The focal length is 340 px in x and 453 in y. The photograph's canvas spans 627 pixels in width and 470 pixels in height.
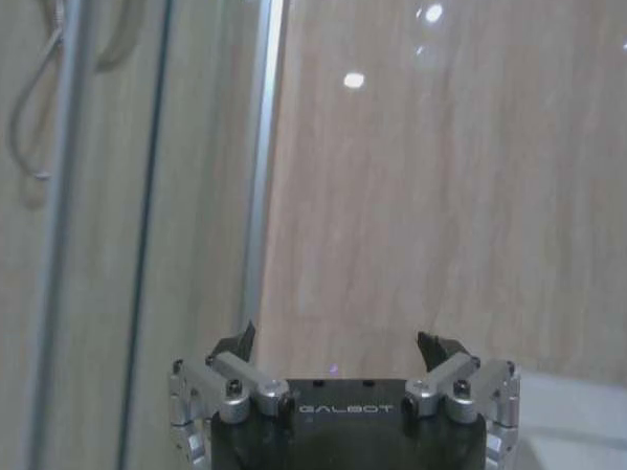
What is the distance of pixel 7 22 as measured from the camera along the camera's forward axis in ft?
2.734

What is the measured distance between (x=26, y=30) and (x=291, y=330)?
827 mm

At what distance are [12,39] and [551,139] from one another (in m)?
1.211

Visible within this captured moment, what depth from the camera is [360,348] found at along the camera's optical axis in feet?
2.061

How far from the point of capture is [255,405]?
4.94 inches

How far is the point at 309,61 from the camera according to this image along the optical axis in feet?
2.185

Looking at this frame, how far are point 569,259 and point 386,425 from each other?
717mm

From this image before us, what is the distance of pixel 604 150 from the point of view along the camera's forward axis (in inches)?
25.42

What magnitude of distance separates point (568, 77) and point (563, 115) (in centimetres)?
5.8

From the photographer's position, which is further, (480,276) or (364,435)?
(480,276)

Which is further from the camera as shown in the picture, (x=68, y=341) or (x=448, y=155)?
(x=448, y=155)

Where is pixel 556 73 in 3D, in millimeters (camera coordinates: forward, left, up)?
(655, -482, 240)

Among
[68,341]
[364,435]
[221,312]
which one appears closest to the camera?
[364,435]

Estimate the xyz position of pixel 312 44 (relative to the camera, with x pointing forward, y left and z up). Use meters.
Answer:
(0.666, 0.002, 0.279)

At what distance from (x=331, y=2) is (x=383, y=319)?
470mm

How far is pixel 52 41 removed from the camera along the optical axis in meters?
0.806

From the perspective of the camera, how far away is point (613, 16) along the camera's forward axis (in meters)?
0.652

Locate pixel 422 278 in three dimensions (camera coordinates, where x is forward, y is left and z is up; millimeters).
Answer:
(632, -204, -62)

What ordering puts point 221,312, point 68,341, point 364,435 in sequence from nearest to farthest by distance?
1. point 364,435
2. point 68,341
3. point 221,312

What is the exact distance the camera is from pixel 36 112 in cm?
82.0

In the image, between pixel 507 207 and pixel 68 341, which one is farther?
pixel 507 207

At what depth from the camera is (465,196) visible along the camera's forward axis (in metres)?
0.646

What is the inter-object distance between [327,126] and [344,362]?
1.107 ft
